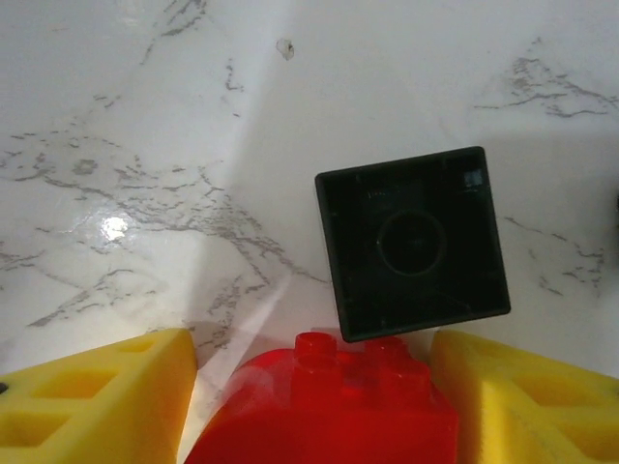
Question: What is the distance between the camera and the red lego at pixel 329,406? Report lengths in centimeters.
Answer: 6.3

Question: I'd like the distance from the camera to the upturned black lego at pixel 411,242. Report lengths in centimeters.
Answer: 7.2

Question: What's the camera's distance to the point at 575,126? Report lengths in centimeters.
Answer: 9.3

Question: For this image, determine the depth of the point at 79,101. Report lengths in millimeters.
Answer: 92

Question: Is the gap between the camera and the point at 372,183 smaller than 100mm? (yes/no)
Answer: Yes.

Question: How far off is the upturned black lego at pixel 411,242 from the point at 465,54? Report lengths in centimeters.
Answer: 5.4

